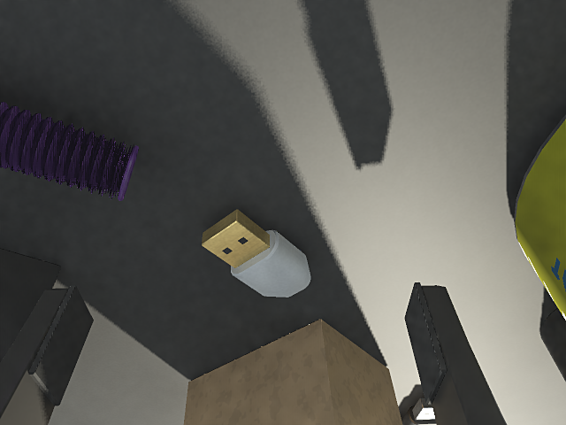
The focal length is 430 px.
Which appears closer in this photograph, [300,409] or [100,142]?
[100,142]

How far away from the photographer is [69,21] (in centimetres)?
7.4

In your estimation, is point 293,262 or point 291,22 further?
point 293,262

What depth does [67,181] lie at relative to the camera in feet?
0.261

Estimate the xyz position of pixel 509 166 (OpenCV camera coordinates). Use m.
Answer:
(0.054, -0.011, 0.101)

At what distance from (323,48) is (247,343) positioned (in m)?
0.104

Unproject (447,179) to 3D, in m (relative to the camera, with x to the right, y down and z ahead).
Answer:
(0.039, -0.008, 0.102)

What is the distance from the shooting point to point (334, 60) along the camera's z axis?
0.267ft

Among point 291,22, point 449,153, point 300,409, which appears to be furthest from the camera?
point 300,409

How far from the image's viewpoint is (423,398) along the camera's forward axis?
179 mm

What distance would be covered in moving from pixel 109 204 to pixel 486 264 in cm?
10.5

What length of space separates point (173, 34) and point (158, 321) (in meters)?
0.092

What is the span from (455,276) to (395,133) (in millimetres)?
57

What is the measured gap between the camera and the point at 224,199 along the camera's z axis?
10.3 cm

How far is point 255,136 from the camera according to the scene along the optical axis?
9.2 centimetres

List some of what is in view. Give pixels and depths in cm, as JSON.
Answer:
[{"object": "bolt", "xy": [63, 152], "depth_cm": 7.7}, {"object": "USB stick", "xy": [258, 256], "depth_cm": 10.6}]

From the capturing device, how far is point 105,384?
0.531 feet

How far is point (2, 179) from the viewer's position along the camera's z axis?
0.096 m
